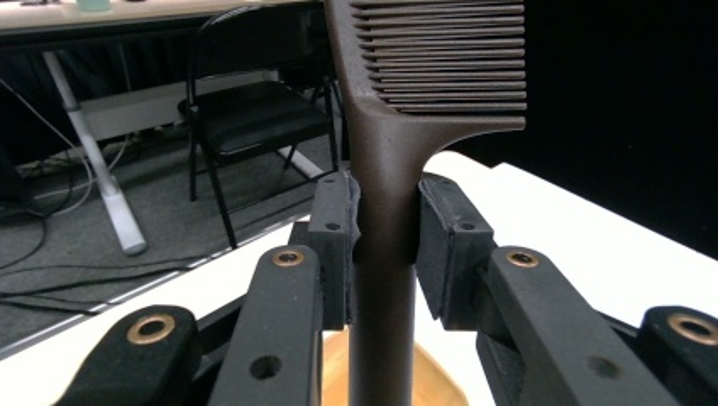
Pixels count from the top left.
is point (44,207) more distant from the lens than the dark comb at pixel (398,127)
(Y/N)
Y

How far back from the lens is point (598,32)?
89.3 centimetres.

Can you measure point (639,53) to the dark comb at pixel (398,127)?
Somewhere around 103.1 centimetres.

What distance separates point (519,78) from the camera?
It's 9.6 centimetres away.

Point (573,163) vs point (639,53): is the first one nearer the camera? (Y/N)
N

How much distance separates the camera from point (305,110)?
119.2 centimetres.

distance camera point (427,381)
19.5 centimetres, roughly.

